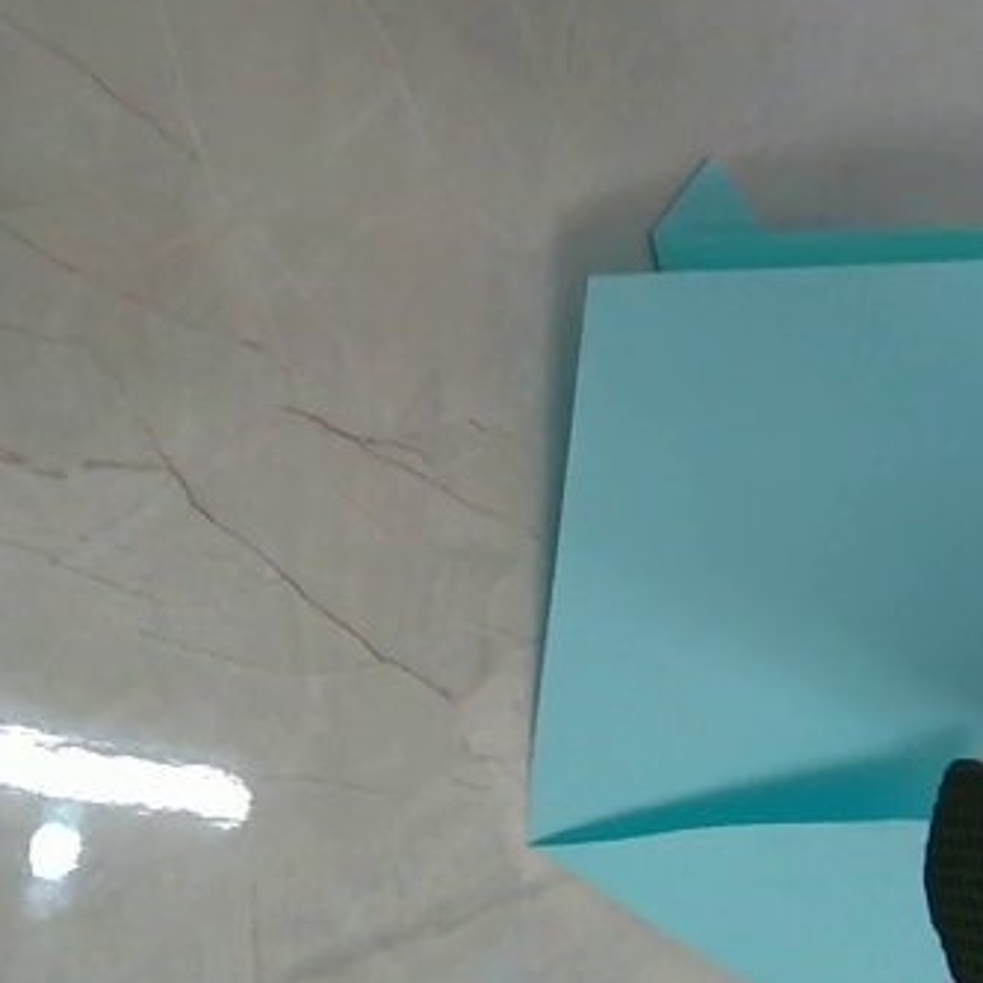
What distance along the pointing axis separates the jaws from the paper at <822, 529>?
8.5 cm
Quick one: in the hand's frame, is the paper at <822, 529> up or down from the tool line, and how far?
2.8 cm down
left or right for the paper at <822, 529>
right
